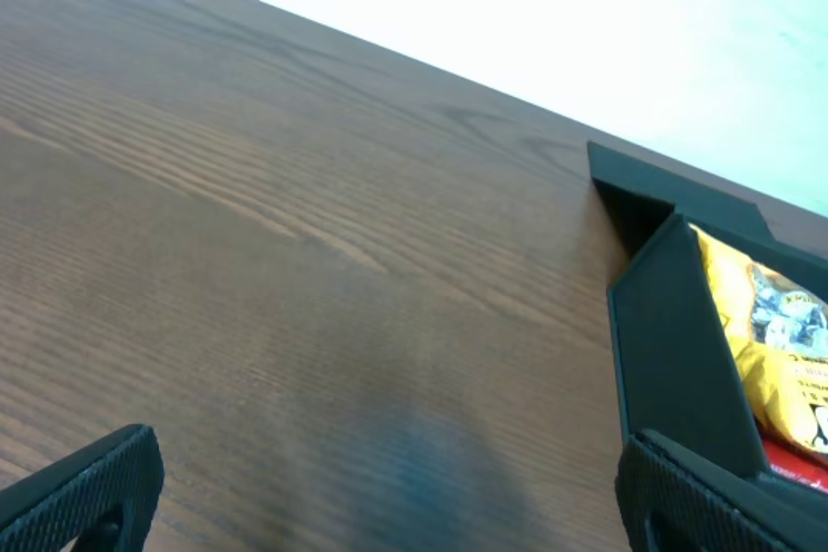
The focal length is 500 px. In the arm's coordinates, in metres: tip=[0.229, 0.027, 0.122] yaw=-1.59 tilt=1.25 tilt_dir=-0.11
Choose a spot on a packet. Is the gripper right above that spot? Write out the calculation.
Packet: pixel (802, 349)
Spot straight below the gripper: below the image
Error right in the image ≈ 0.223 m
Error up in the image ≈ 0.103 m
Image right, in the arm's axes = (cos(yaw), sin(yaw)) = (cos(-1.59), sin(-1.59)) = (-0.019, -1.000)
Image up, in the arm's axes = (-sin(yaw), cos(yaw)) = (1.000, -0.019)
Move = error right × image right + error up × image up = 0.223 × (-0.019, -1.000) + 0.103 × (1.000, -0.019) = (0.099, -0.225) m
Target = tip + move = (0.229, 0.027) + (0.099, -0.225) = (0.328, -0.198) m
Length of the move = √(0.099² + (-0.225)²) = 0.246 m
Lined up (within 0.02 m)? 0.246 ≥ 0.02, so no
